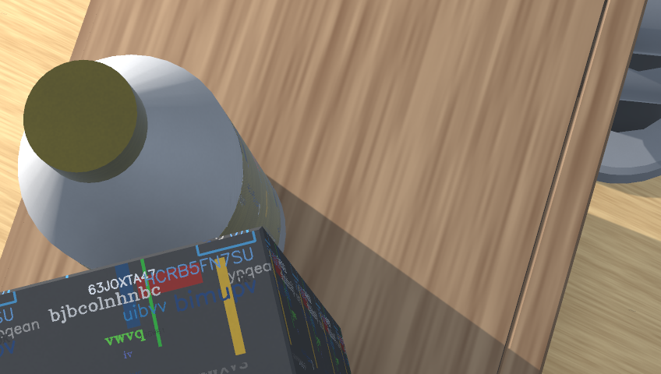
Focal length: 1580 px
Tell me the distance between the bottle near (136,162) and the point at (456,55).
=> 189 millimetres
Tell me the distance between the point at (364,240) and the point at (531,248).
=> 60 millimetres
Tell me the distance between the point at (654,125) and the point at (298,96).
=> 493 millimetres
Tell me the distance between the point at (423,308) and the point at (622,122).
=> 471 millimetres
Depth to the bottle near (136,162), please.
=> 423 millimetres
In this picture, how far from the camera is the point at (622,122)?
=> 998 millimetres
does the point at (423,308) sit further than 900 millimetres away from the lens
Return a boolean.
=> False
